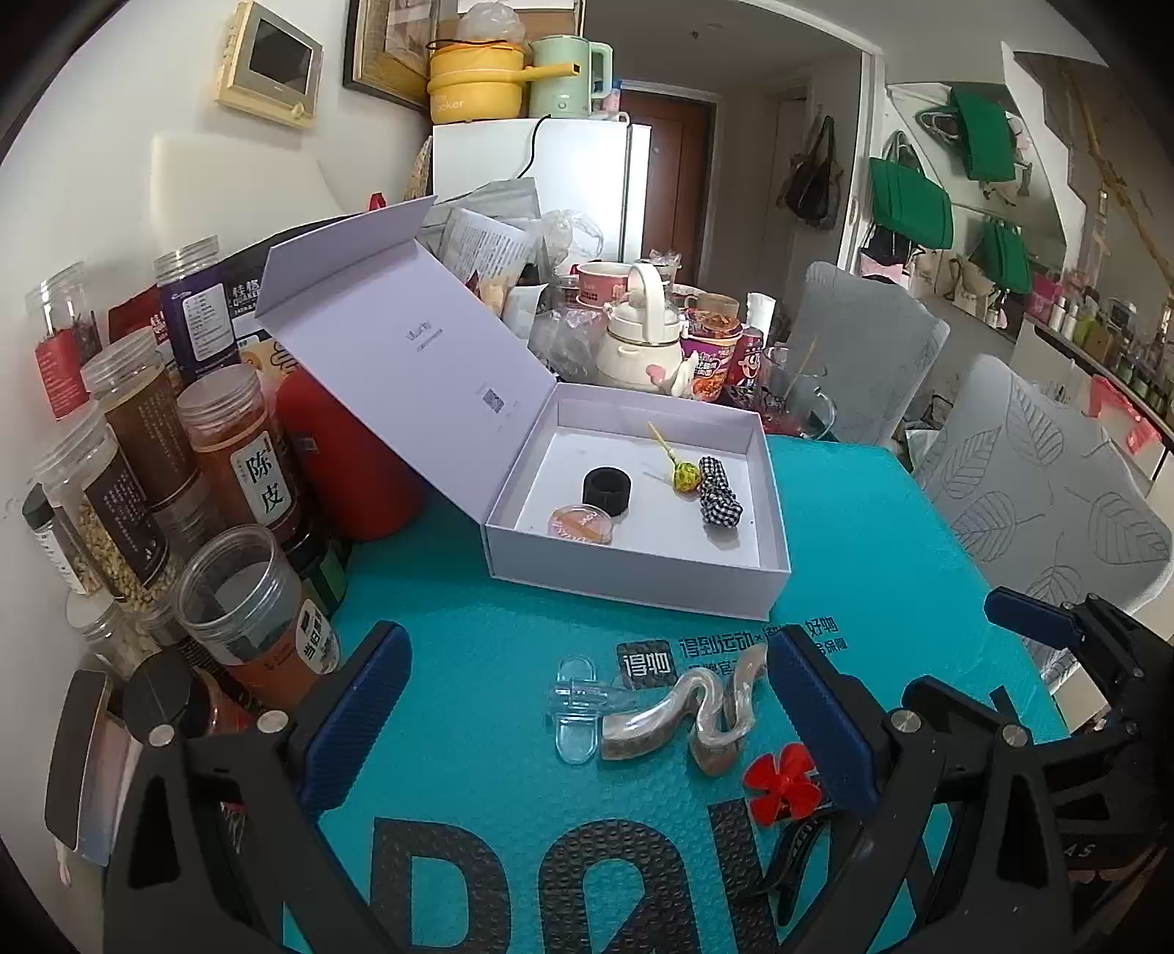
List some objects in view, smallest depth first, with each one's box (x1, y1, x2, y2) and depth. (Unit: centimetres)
red flower: [743, 743, 823, 826]; 20.6 cm
clear plastic jar: [177, 365, 302, 544]; 21.6 cm
round clear plastic container: [175, 524, 340, 710]; 23.3 cm
silver curved object: [599, 643, 767, 776]; 23.6 cm
clear blue plastic object: [546, 656, 639, 765]; 25.4 cm
white cardboard box: [257, 199, 790, 619]; 30.6 cm
checkered fabric item: [699, 456, 743, 528]; 37.6 cm
black ring: [583, 467, 631, 517]; 41.3 cm
yellow lollipop: [648, 422, 702, 494]; 41.6 cm
white kettle: [596, 263, 699, 397]; 45.5 cm
gray chair: [787, 261, 949, 445]; 72.4 cm

